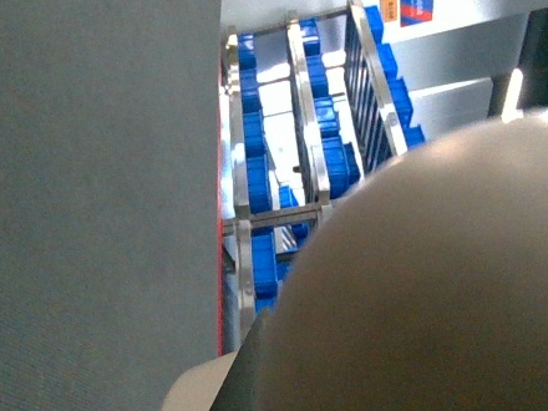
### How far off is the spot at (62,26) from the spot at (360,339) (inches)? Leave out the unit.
15.9

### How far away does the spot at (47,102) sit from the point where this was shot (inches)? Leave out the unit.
13.8

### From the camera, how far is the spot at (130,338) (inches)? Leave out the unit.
16.7

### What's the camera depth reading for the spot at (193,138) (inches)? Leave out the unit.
29.2

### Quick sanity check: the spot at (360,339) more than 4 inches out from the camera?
no

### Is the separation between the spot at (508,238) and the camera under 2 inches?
no

